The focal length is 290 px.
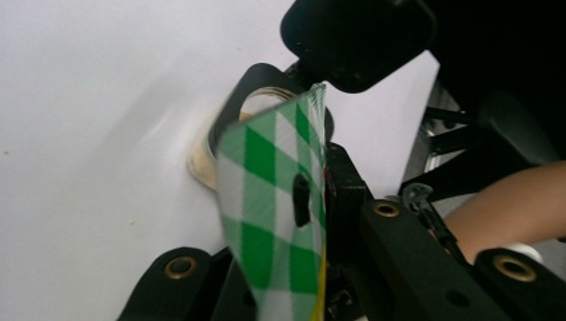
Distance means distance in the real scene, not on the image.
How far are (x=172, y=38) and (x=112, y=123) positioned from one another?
0.091m

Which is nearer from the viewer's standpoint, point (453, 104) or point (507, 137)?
point (507, 137)

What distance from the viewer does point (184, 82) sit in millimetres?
246

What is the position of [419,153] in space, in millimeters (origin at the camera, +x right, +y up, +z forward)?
(687, 38, 1452)

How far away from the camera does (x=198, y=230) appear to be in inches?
8.95

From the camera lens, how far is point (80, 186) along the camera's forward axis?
0.195 metres

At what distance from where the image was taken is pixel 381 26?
161mm

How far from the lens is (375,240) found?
0.066 m

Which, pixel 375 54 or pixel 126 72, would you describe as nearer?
pixel 375 54

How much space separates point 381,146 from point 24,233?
33.2 cm

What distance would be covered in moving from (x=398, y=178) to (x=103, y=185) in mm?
306

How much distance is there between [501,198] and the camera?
315mm

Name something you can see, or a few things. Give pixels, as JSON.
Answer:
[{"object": "checked strip", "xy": [280, 201]}]

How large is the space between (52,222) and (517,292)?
9.14 inches

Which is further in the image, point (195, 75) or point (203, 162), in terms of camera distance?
point (195, 75)

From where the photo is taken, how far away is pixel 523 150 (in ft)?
1.228

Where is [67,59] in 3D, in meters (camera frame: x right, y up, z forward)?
(-0.155, 0.073, 0.207)

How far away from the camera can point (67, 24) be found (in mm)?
211
